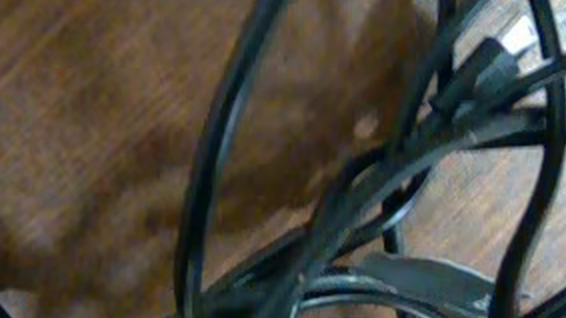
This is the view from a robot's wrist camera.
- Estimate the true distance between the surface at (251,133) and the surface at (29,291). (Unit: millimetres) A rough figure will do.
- 52 millimetres.
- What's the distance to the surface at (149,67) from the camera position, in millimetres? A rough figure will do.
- 119 millimetres.
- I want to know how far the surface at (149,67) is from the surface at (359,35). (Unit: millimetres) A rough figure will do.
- 40 millimetres.
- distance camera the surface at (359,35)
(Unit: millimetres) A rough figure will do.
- 126 millimetres.
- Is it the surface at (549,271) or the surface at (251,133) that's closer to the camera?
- The surface at (251,133).
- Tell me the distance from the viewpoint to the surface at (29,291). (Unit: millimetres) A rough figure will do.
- 123 millimetres.
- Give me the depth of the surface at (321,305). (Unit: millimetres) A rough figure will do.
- 130 millimetres.
